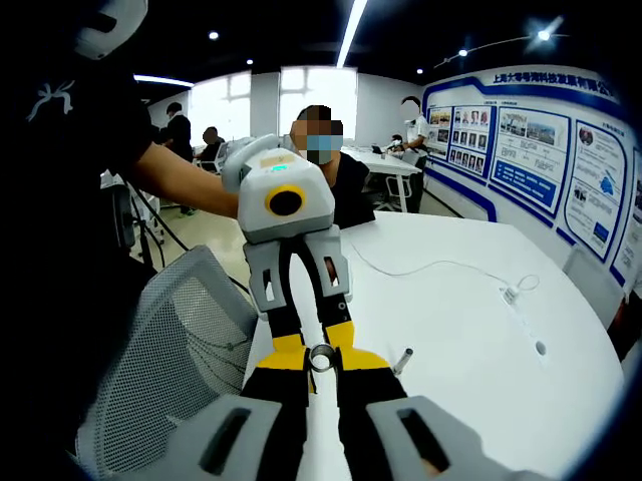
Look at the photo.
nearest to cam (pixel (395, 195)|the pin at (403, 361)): The pin at (403, 361).
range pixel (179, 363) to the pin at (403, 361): 0.31 m.
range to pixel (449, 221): 0.78 m.
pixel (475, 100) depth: 1.89 m.
